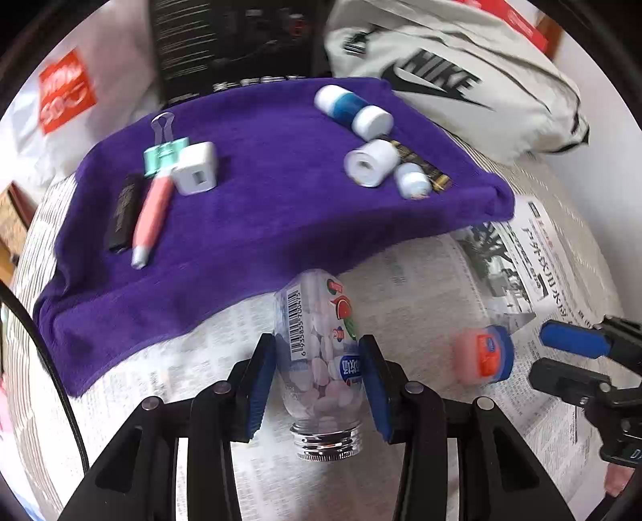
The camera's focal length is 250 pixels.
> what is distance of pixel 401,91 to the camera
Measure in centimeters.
23 cm
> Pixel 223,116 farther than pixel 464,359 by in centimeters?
8 cm
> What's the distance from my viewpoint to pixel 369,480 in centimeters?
9 cm
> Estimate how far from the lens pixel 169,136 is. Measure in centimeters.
16 cm
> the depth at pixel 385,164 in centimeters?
16 cm
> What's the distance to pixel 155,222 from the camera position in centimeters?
14 cm
